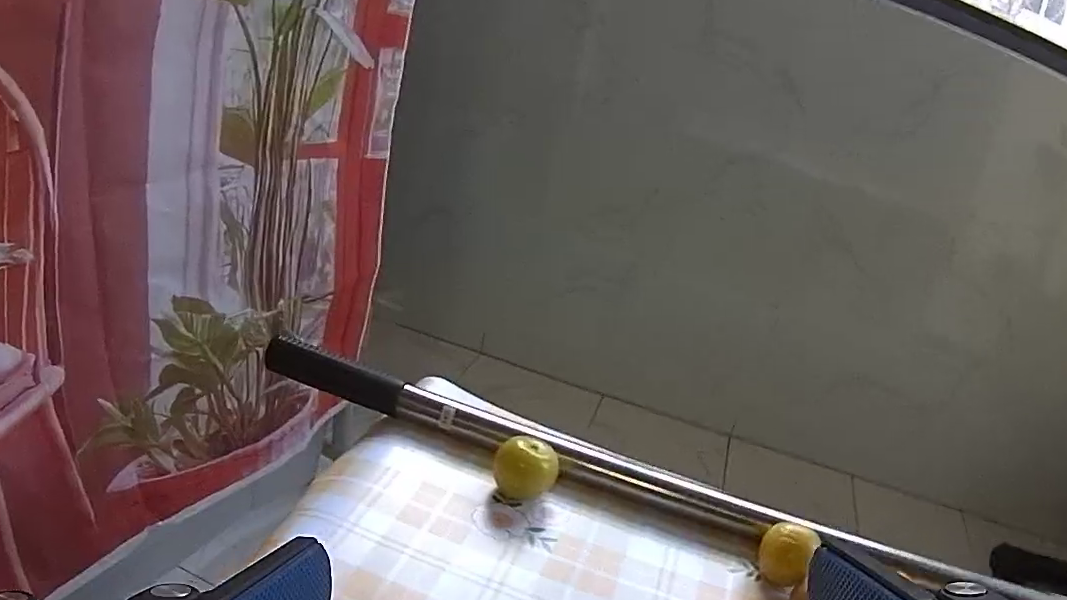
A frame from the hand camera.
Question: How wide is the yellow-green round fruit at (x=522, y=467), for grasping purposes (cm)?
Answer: Approx. 4.6 centimetres

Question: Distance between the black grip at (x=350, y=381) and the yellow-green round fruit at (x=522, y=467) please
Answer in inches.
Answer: Approx. 6.6 inches

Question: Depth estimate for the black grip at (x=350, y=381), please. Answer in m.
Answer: Approx. 0.585 metres

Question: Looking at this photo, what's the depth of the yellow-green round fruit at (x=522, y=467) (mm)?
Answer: Approx. 521 millimetres

